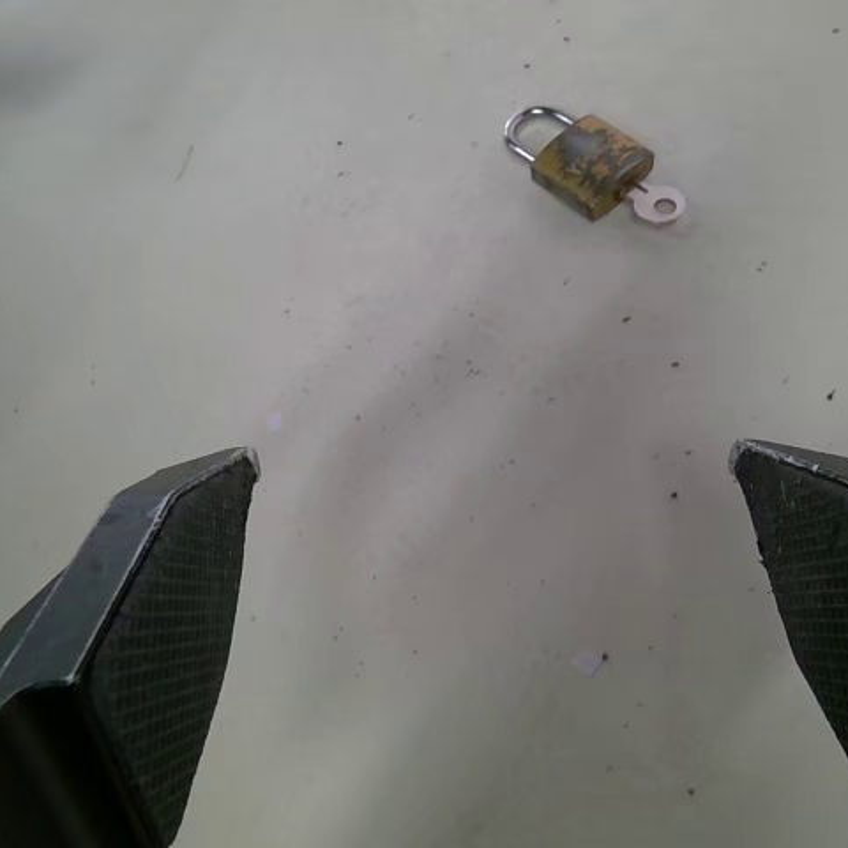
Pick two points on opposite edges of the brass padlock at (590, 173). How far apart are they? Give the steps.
Actual size ≈ 2.1 cm
Opposite edges: (571, 206), (616, 130)
Apparent size = sqrt((616 - 571)^2 + (206 - 130)^2) = 88 px
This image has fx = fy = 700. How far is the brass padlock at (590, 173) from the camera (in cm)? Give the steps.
Depth = focal length * actual size / apparent size = 700 * 2.1 / 88 = 16.7 cm
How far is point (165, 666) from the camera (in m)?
0.068
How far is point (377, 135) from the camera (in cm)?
17.9
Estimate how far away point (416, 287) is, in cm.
15.8
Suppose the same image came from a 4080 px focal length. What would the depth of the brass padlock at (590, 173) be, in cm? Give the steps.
Depth = focal length * actual size / apparent size = 4080 * 2.1 / 88 = 97.4 cm
